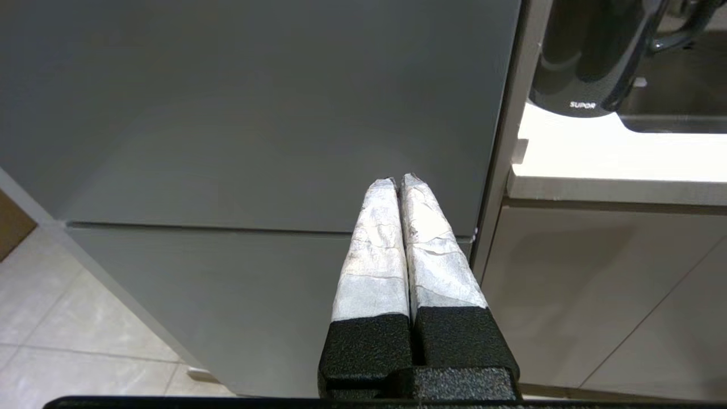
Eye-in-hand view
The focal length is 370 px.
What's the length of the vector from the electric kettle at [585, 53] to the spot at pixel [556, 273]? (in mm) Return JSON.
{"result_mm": 357}
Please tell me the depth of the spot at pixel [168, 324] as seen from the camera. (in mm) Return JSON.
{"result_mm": 773}
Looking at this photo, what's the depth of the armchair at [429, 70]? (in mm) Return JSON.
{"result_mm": null}
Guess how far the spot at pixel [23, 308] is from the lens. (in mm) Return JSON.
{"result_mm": 1391}
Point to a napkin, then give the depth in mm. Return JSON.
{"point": null, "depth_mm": null}
